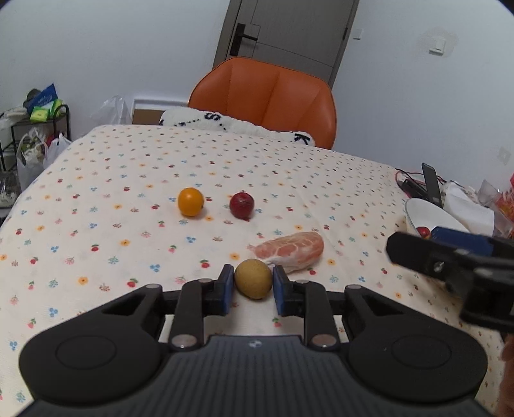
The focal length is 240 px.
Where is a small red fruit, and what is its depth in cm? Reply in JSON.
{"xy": [241, 201], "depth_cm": 22.6}
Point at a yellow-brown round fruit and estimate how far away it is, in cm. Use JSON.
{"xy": [252, 275], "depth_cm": 14.9}
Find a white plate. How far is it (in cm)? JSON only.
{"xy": [420, 212], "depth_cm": 30.7}
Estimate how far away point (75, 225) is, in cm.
16.5
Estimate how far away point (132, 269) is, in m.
0.153
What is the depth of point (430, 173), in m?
0.414
